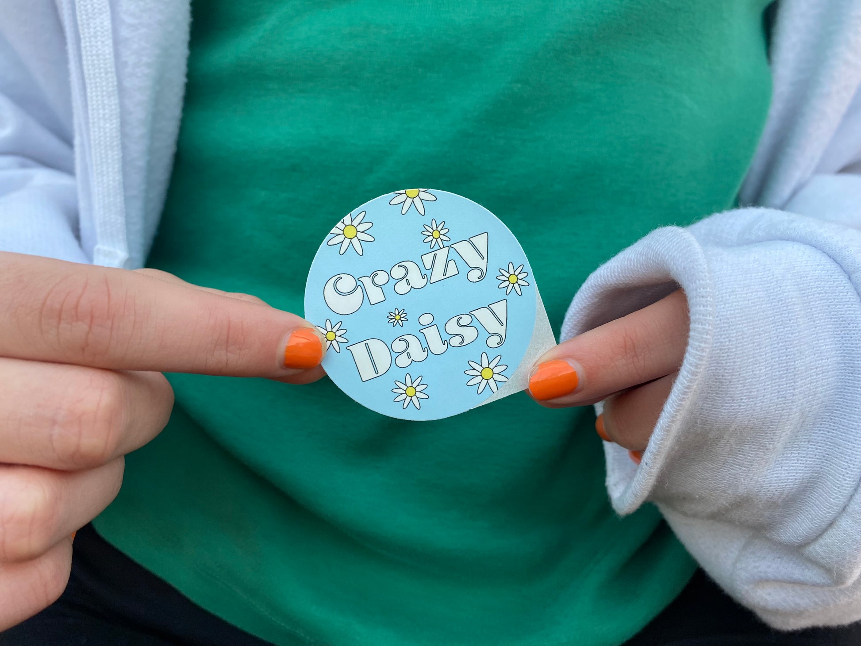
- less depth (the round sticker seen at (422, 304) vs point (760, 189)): round sticker seen at (422, 304)
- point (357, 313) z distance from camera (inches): 6
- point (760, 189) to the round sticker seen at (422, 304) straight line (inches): 5
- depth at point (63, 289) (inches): 5
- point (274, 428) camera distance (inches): 7
